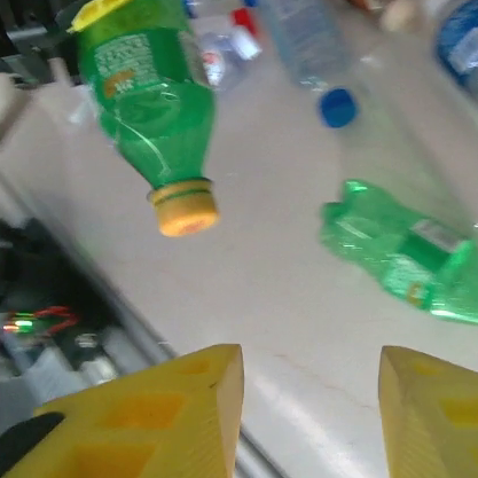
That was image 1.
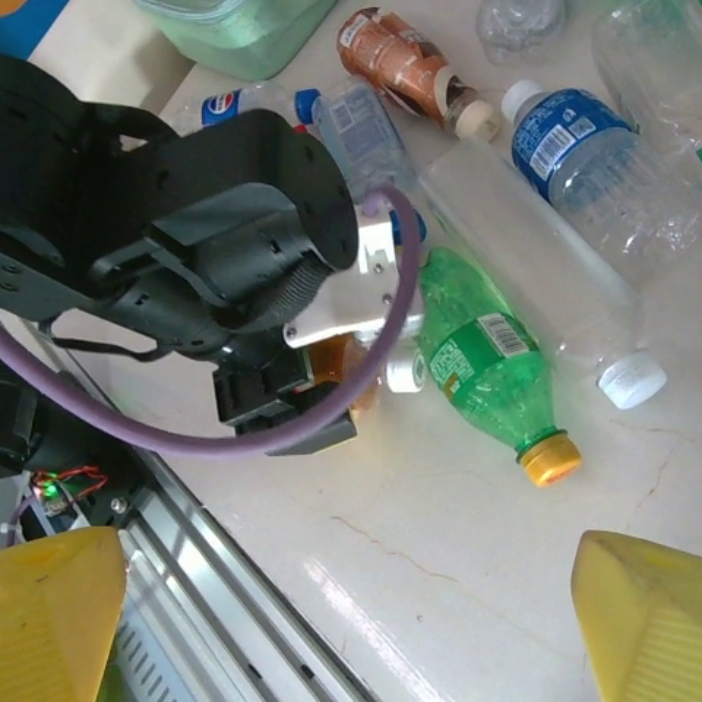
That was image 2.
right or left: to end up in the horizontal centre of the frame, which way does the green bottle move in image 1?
right

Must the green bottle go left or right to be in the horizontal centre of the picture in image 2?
left

